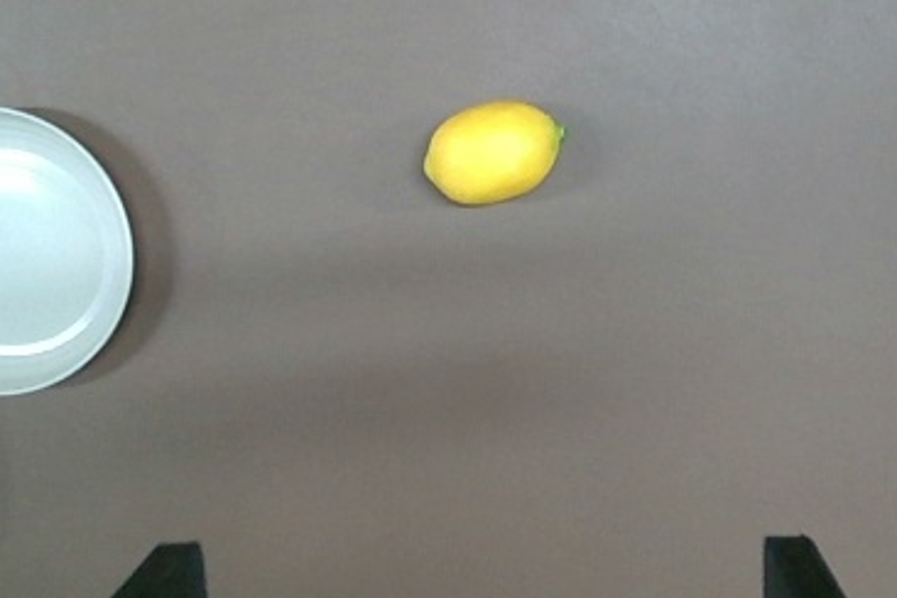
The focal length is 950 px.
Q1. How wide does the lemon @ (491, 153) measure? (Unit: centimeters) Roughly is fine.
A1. approx. 8 cm

